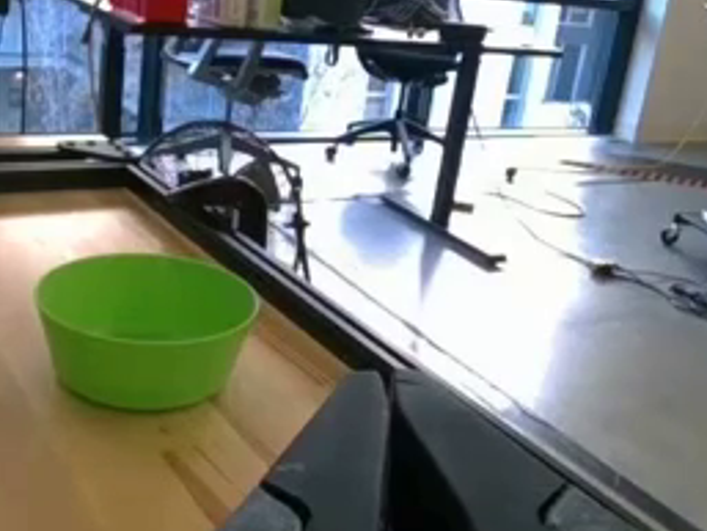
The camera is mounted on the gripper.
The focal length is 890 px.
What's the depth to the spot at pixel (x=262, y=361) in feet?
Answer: 1.7 feet, roughly.
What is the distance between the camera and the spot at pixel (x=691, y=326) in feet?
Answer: I'd say 10.1 feet.
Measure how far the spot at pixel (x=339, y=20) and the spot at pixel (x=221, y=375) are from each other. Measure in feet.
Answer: Around 8.4 feet.
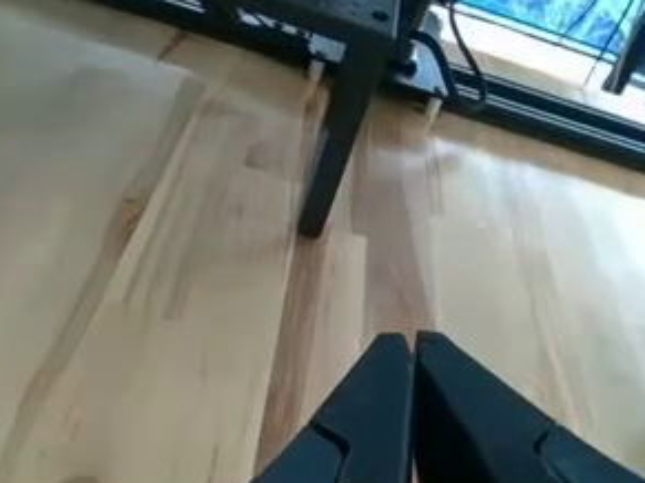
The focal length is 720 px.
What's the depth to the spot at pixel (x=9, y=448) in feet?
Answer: 0.9 feet, roughly.
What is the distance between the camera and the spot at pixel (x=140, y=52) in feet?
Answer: I'd say 1.8 feet.
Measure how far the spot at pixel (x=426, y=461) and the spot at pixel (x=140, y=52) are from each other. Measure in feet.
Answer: Around 1.7 feet.
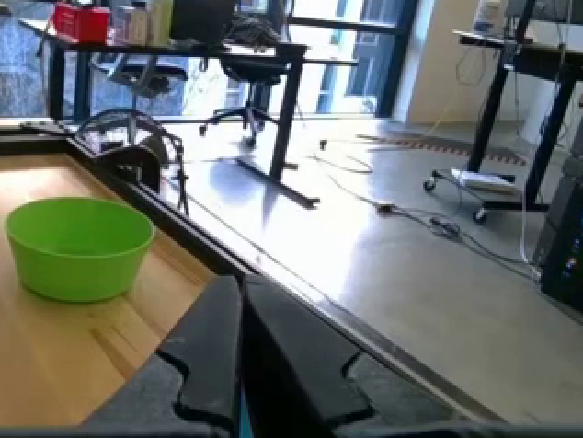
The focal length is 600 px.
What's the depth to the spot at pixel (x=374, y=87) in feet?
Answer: 18.1 feet, roughly.
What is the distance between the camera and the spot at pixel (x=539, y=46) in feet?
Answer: I'd say 11.3 feet.
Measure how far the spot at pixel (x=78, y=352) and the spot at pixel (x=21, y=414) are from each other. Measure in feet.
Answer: Around 0.2 feet.
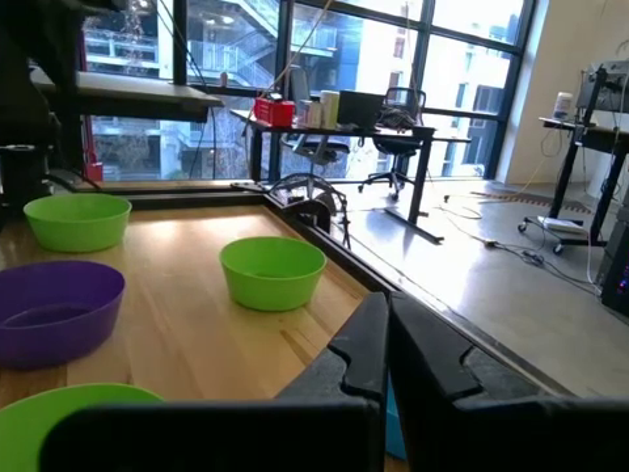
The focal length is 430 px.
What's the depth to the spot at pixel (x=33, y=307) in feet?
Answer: 1.3 feet, roughly.
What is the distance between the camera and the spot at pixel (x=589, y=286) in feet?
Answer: I'd say 9.0 feet.
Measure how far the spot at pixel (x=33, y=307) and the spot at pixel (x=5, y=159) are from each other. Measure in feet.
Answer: Around 1.0 feet.
